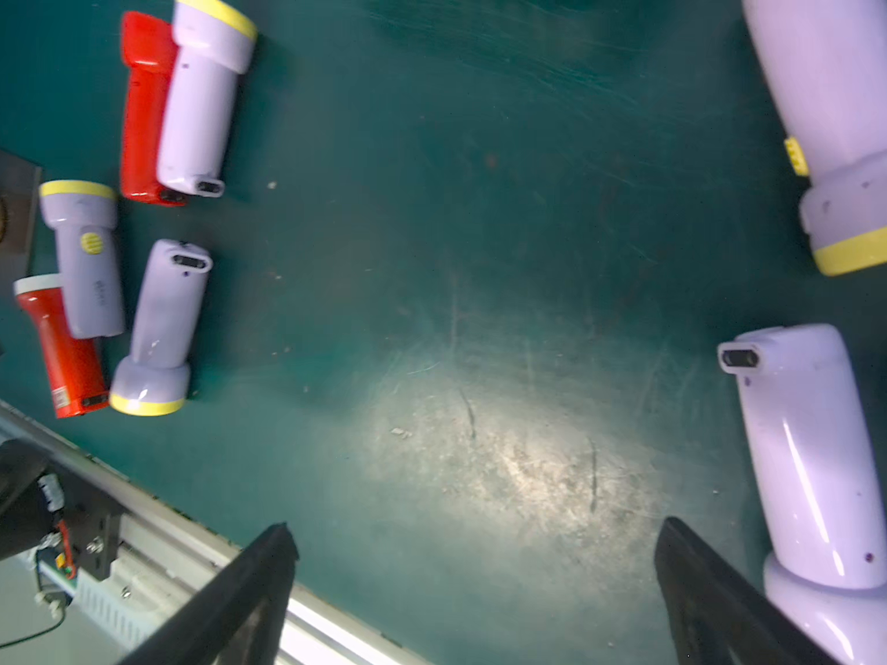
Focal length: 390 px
Seen from the camera, the white-ringed red flashlight at pixel (60,342) lies at a depth of 329 millimeters.
The side-to-side move that centers the gripper on the white-ringed red flashlight at pixel (60,342) is 345 millimeters left.
